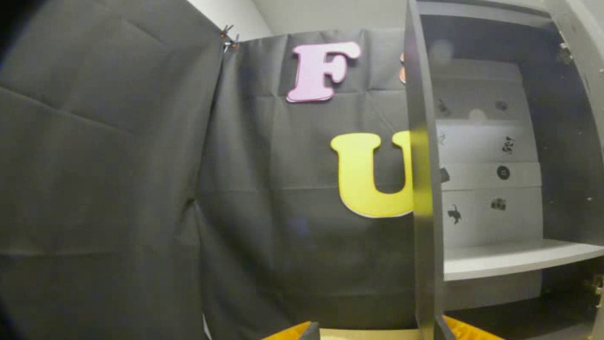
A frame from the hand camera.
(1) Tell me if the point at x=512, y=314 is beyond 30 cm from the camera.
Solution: Yes
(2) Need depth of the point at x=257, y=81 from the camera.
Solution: About 102.4 cm.
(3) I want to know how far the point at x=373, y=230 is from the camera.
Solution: I'd say 74.6 cm.
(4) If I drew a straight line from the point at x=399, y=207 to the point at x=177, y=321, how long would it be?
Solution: My estimate is 80.1 cm.
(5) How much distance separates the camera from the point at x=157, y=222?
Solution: Approximately 71.7 cm.
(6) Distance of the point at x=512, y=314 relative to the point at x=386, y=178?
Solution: Best guess: 56.2 cm.
